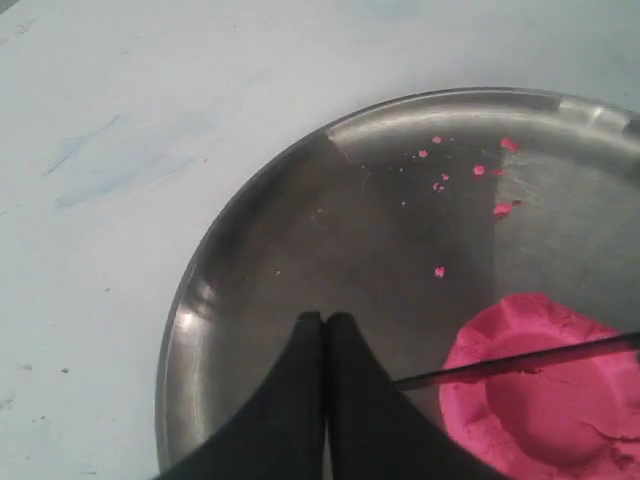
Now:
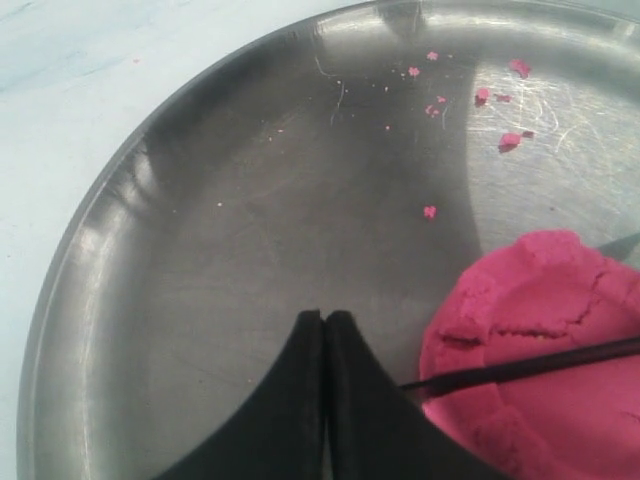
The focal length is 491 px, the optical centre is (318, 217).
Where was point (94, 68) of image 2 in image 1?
[174, 168]
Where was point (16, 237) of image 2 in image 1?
[130, 305]
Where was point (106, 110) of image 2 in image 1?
[185, 202]
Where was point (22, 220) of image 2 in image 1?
[133, 292]
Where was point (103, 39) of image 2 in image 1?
[179, 143]
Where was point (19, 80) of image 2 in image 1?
[120, 181]
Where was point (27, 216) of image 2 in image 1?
[136, 289]
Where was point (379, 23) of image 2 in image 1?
[388, 123]
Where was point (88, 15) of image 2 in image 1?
[166, 123]
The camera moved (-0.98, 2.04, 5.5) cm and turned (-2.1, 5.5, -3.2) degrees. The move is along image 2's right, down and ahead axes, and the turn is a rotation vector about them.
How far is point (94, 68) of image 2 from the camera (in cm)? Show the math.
Same point in image 1: (174, 168)
Lens distortion: small
With the camera's turn undone = (174, 168) rotated by (2.1, -5.5, 3.2) degrees = (124, 138)
Parallax in y = 138 − 68 = 70 px
Pixels from centre = 138 − 217 = -79 px
Depth = (focal length × move down − pixels from centre × move ahead) ÷ parallax = (491 × 2.04 − (-79) × 5.5) ÷ 70 = (1001.64 − (-434.5)) ÷ 70 = 1436.14 ÷ 70 = 20.5 cm
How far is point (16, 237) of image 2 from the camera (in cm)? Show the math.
Same point in image 1: (130, 305)
Lens distortion: small
With the camera's turn undone = (130, 305) rotated by (2.1, -5.5, 3.2) degrees = (71, 278)
Parallax in x = 71 − 16 = 55 px
Pixels from centre = 71 − 318 = -247 px
Depth = (focal length × move right − pixels from centre × move ahead) ÷ parallax = (491 × (-0.98) − (-247) × 5.5) ÷ 55 = (-481.18 − (-1358.5)) ÷ 55 = 877.32 ÷ 55 = 16.0 cm
